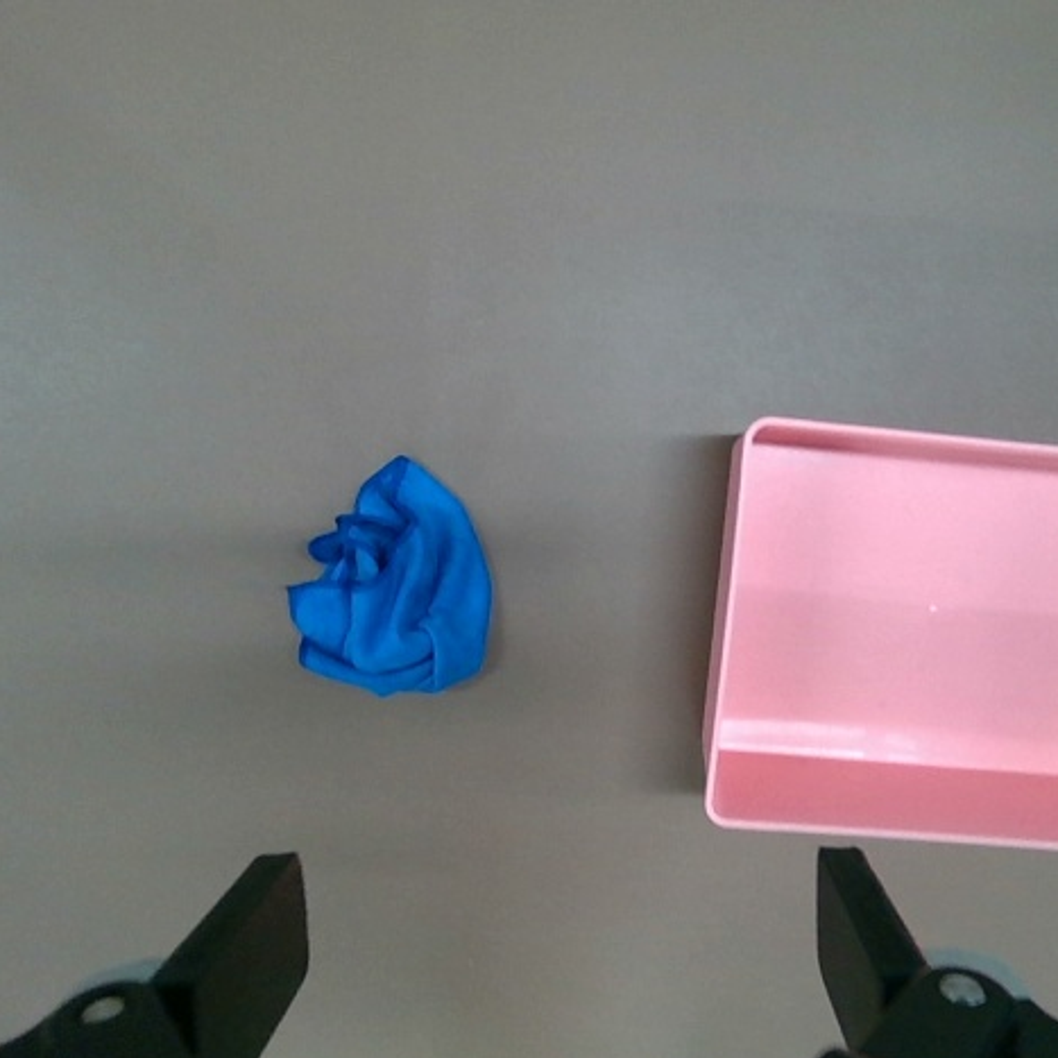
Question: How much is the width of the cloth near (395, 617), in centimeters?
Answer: 13.4 cm

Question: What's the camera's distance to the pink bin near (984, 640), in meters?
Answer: 0.613 m

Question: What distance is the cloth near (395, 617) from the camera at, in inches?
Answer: 21.9 in

